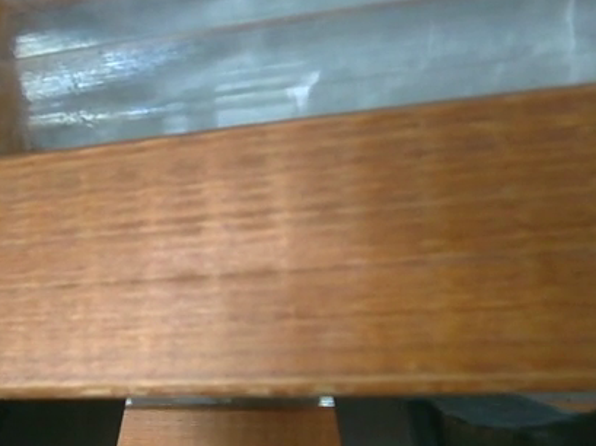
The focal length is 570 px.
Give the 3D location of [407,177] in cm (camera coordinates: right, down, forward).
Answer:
(1.2, -0.5, 6.7)

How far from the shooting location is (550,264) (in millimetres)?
63

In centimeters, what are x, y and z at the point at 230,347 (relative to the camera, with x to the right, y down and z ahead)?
(-0.8, 1.5, 6.7)

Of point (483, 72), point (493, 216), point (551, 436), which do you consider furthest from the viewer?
point (483, 72)

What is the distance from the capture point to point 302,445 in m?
0.168

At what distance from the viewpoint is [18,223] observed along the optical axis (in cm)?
7.4

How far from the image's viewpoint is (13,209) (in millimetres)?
74

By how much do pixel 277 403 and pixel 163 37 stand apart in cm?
14.5

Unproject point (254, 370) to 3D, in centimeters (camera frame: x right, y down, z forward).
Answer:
(-0.5, 1.7, 6.6)

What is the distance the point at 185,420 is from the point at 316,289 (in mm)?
125

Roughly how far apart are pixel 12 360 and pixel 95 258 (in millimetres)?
17

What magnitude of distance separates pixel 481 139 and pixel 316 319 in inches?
1.09

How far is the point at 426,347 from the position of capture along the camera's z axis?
0.064 m

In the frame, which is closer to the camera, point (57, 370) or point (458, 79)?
point (57, 370)

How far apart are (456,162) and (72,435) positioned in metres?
0.078

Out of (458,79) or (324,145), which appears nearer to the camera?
(324,145)

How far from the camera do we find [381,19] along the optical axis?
0.208m

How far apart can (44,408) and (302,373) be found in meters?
0.045

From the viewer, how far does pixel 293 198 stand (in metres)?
0.069

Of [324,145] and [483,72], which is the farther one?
[483,72]

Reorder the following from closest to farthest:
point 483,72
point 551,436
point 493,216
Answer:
point 551,436 → point 493,216 → point 483,72

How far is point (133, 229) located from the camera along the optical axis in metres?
0.071

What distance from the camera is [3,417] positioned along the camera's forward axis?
70mm
